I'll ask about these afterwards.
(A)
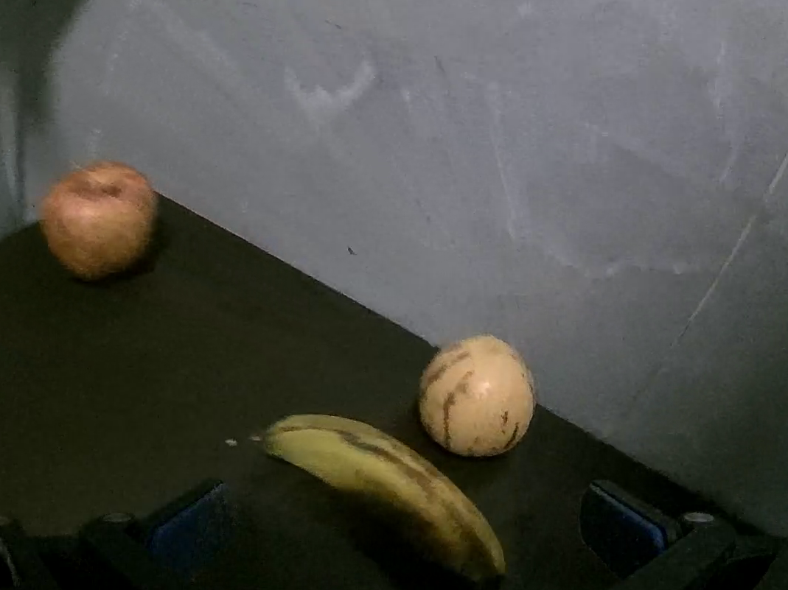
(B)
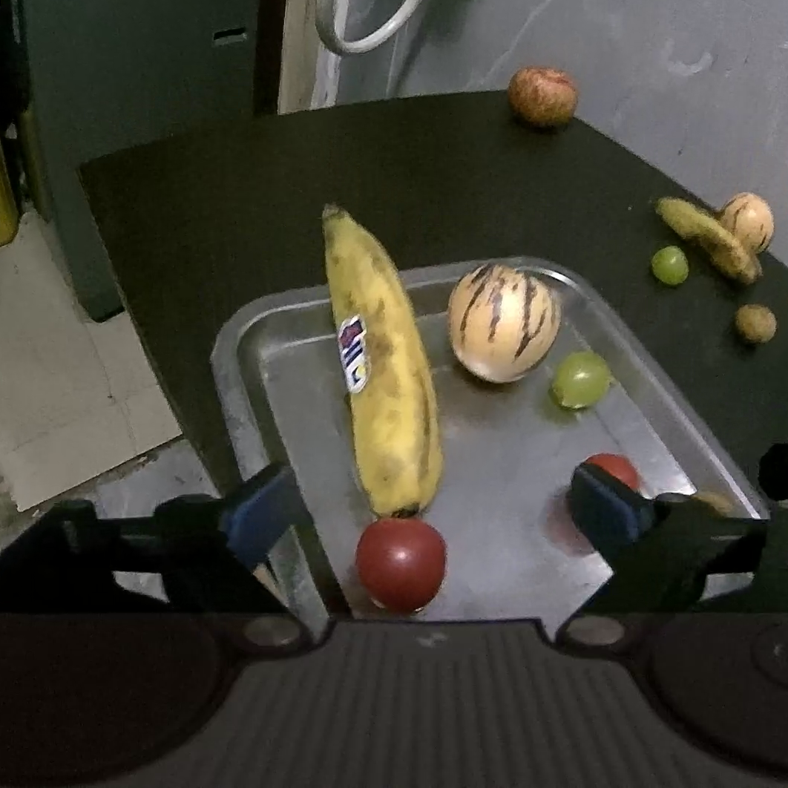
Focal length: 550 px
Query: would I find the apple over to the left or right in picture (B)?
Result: Right
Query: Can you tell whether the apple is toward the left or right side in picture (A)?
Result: Left
